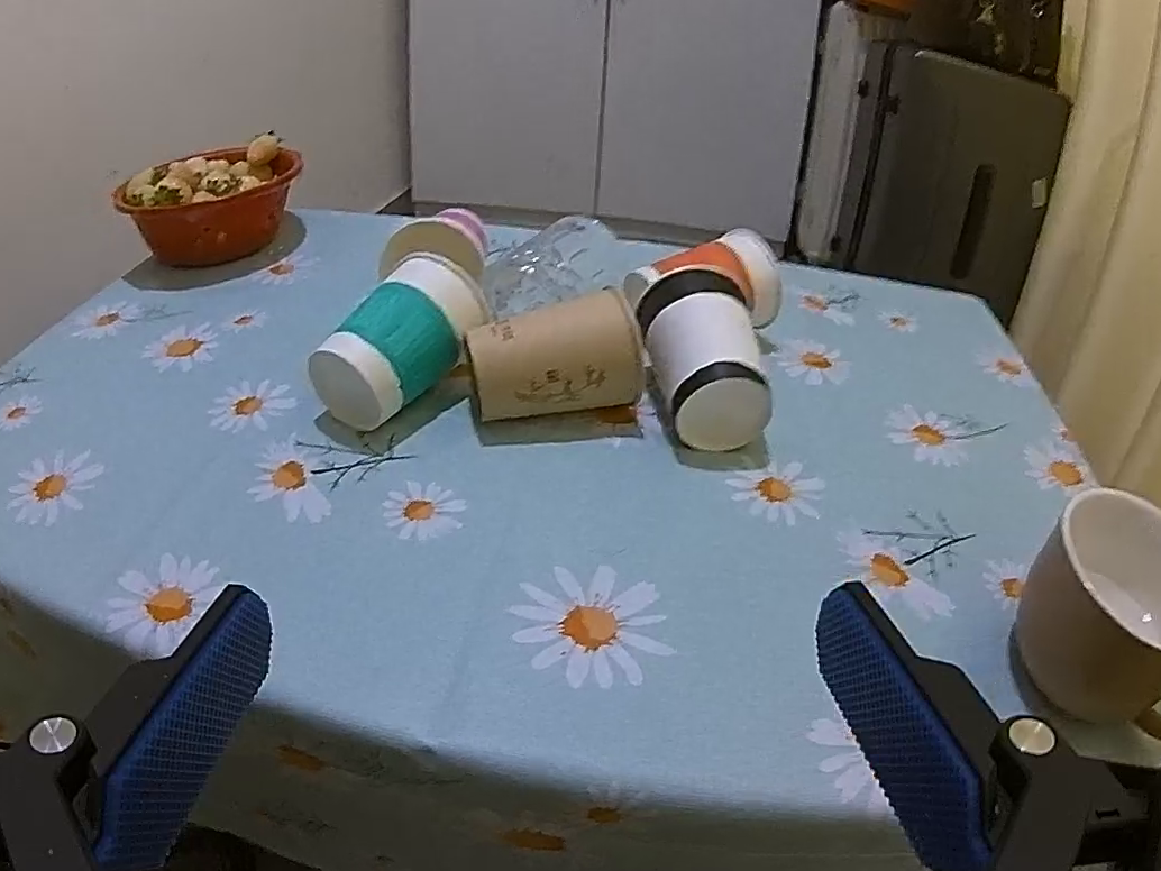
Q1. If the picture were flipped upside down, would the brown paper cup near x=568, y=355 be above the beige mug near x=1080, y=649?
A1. no

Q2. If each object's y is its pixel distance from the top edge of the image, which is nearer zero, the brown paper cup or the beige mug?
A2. the brown paper cup

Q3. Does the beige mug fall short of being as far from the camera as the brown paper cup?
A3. yes

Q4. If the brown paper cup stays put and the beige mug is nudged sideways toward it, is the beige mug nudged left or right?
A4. left

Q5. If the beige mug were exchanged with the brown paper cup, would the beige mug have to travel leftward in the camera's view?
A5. yes

